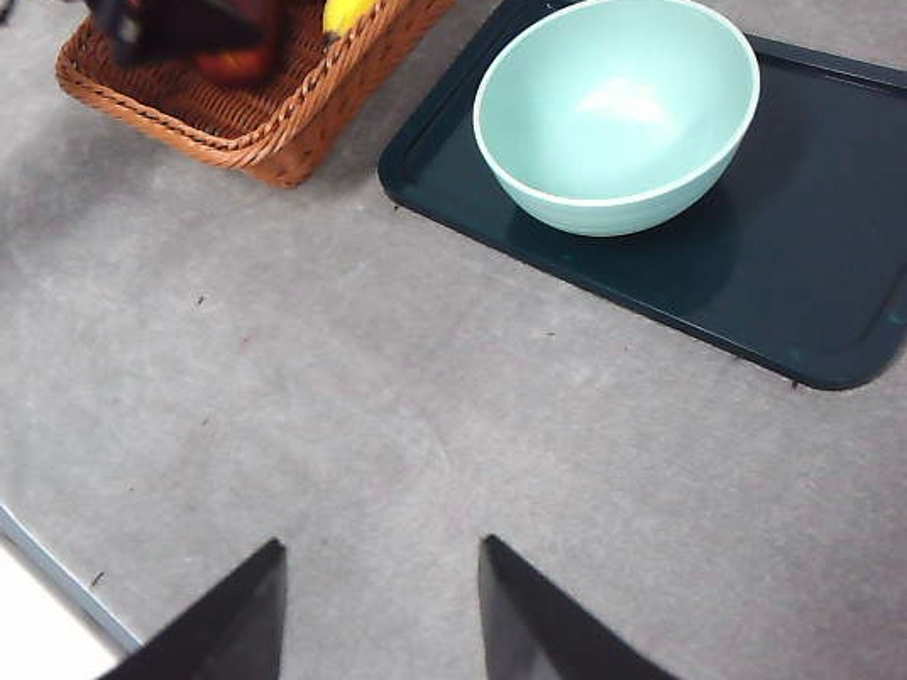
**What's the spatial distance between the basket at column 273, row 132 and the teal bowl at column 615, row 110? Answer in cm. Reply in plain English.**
They're about 17.4 centimetres apart.

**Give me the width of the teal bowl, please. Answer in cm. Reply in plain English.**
11.8 centimetres wide.

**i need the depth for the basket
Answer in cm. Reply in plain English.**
About 38.4 centimetres.

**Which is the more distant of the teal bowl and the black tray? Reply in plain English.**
The teal bowl lies farther out.

